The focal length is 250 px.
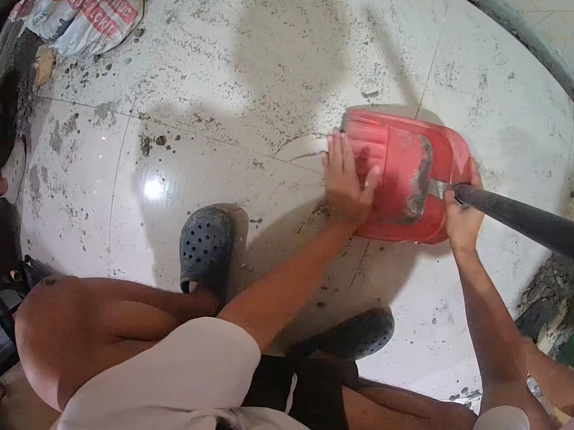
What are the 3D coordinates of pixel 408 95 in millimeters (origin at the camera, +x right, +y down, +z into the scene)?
(239, -247, 424)

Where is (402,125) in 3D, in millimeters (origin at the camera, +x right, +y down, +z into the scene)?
(220, -177, 430)

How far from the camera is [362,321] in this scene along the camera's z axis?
50.7 cm

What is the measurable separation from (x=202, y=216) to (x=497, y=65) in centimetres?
77.0

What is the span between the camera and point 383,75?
41.7 centimetres

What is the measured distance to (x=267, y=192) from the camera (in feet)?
1.586

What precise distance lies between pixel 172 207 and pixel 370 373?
667 millimetres

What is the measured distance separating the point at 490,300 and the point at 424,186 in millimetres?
272

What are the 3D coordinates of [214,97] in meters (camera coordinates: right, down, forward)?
(-0.150, -0.232, 0.448)

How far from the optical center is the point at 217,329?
0.235m

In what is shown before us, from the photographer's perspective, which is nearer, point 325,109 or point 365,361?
point 325,109

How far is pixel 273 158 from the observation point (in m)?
0.469

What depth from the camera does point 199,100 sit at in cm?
45.1

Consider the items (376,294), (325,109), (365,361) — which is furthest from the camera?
(365,361)

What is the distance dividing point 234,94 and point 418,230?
443mm

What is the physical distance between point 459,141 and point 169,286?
68.4cm

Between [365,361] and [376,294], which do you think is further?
[365,361]

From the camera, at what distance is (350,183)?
0.412 meters

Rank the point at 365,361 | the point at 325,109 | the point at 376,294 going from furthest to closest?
the point at 365,361, the point at 376,294, the point at 325,109

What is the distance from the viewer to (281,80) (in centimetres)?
43.7

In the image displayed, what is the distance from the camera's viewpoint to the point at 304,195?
482mm

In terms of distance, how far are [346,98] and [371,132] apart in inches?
3.23
